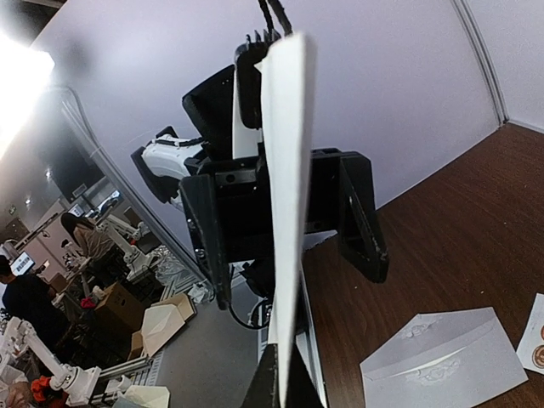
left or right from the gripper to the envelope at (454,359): Right.
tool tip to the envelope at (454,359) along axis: 0.128 meters.
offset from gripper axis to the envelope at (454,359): Right by 0.241 meters; down by 0.230 meters.
